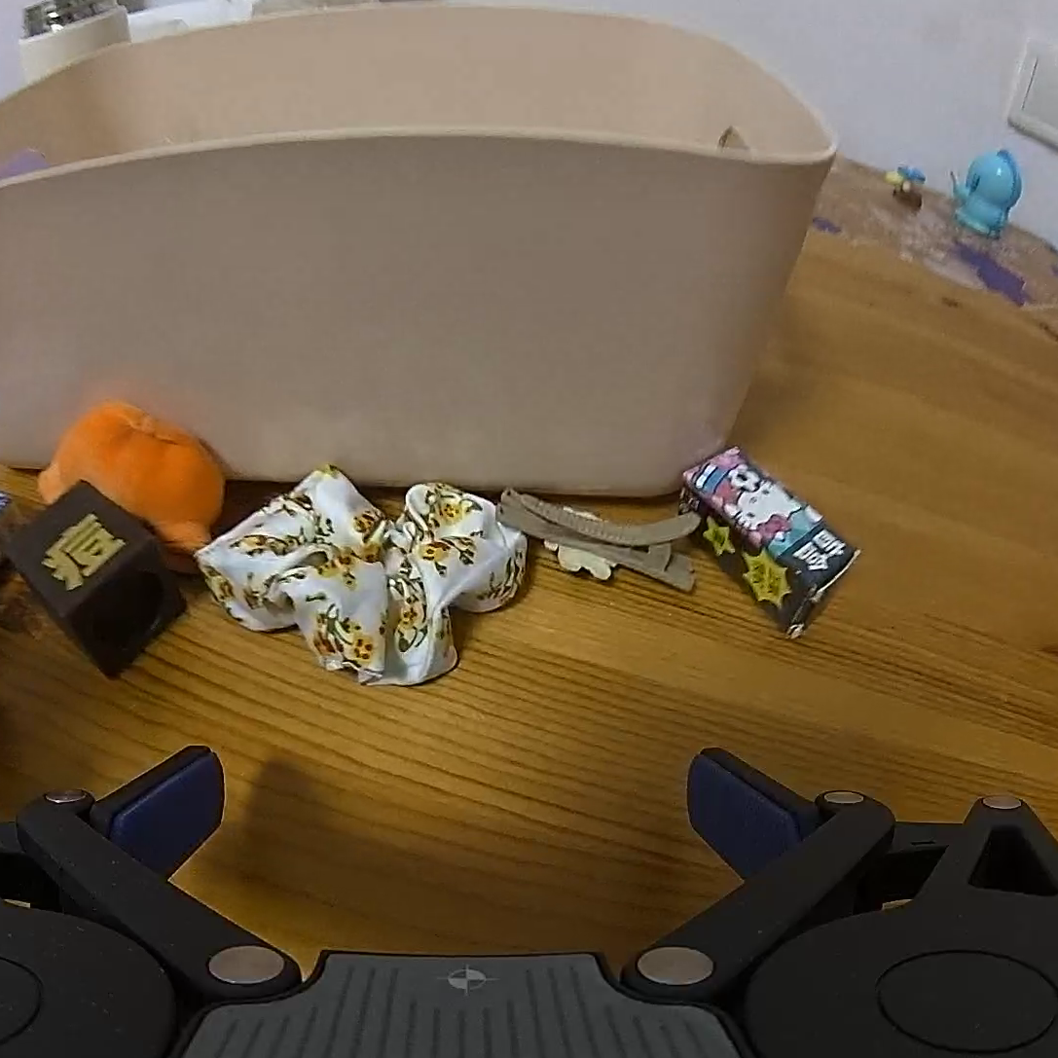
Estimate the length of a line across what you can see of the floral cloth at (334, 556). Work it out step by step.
Actual span ≈ 7.0 cm
Edges: (244, 521), (477, 612)
Apparent span = √((477 − 244)² + (612 − 521)²) = 250 px
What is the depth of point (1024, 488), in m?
0.231
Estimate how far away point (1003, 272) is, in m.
0.356
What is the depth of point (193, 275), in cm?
14.9
